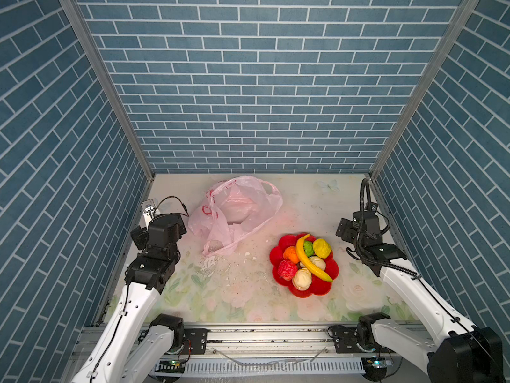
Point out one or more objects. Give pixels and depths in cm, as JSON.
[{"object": "red fake strawberry", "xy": [287, 268], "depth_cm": 83.3}]
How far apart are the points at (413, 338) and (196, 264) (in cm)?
70.7
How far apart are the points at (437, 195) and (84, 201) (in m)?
1.227
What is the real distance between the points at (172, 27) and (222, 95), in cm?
26.7
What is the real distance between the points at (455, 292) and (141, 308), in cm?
94.8
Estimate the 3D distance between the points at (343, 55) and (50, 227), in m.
1.068
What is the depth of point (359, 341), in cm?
72.8
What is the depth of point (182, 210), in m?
1.087
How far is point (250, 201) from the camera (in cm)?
110.6
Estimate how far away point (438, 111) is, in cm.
84.4
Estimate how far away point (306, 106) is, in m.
0.976
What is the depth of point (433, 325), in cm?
44.3
